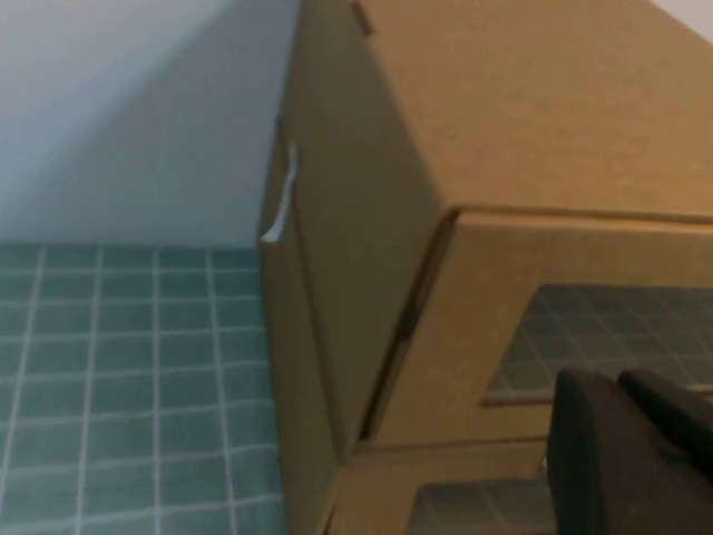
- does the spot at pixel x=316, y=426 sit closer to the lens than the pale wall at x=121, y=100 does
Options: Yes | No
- Yes
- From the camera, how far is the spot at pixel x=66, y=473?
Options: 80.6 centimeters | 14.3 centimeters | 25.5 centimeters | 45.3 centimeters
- 45.3 centimeters
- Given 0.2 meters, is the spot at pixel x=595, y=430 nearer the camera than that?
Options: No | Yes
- Yes
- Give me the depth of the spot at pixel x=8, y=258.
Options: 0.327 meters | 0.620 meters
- 0.620 meters
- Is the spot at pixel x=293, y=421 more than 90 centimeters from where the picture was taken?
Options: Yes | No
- No
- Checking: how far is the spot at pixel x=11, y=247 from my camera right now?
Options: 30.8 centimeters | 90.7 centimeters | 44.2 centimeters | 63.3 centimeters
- 63.3 centimeters
